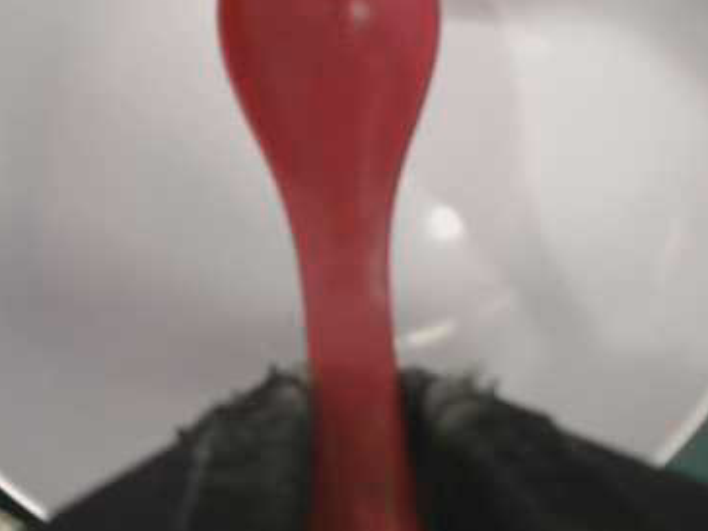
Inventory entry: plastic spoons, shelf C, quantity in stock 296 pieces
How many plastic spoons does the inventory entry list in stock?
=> The entry lists 296 pieces in stock.
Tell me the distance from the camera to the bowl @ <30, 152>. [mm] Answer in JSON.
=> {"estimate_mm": 240}
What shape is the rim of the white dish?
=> The rim of the white dish is curved and looks round.
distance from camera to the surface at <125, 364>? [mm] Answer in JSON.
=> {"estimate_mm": 241}
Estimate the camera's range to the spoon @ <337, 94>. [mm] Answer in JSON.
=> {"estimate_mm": 163}
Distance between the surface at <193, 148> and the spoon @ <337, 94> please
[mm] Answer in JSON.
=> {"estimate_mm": 95}
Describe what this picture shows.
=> A red spoon-like utensil is held between the dark, rough-edged fingers of a gripper above a shiny white dish.
